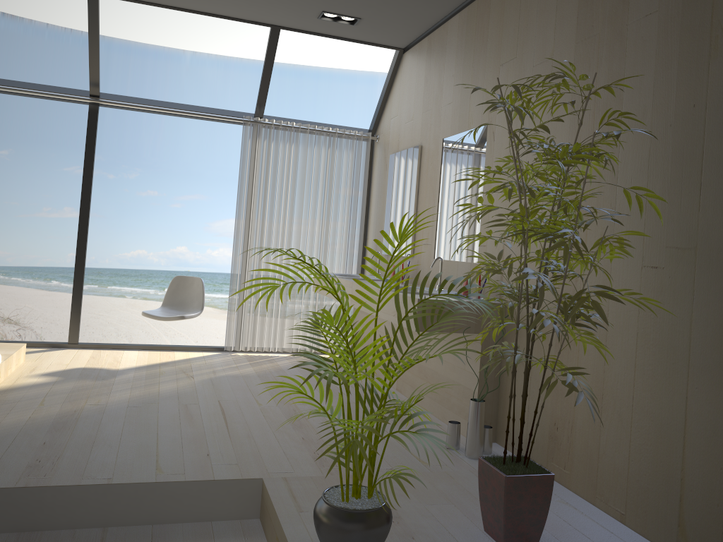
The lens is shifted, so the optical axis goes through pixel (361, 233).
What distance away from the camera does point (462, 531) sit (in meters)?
2.32

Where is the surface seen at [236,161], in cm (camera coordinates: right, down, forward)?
(-313, -181, 1562)

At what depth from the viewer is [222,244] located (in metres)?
15.5

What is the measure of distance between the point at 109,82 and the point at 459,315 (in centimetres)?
1370

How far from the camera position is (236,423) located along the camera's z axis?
346cm

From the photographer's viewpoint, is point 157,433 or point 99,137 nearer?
point 157,433

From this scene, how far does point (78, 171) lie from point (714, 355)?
14.7m

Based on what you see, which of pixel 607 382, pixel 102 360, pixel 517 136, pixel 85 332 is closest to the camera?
pixel 517 136

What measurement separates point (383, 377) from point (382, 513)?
289 cm

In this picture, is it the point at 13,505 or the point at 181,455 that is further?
the point at 181,455

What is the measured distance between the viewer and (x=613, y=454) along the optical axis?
2.59 metres

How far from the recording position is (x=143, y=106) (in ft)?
17.2

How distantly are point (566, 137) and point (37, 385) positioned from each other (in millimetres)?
3468

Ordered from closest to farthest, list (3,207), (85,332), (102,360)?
1. (102,360)
2. (3,207)
3. (85,332)

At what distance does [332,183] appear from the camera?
18.8 ft

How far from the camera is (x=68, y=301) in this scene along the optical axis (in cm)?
1446

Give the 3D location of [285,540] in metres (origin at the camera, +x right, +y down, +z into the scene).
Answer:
(-0.26, 1.07, 2.17)

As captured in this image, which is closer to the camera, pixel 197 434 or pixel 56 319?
pixel 197 434

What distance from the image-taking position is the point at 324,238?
5779mm

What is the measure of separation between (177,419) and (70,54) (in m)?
13.4

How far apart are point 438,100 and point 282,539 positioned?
3.27m

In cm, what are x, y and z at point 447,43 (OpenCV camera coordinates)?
(63, -138, 452)

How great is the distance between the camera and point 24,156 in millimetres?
13945
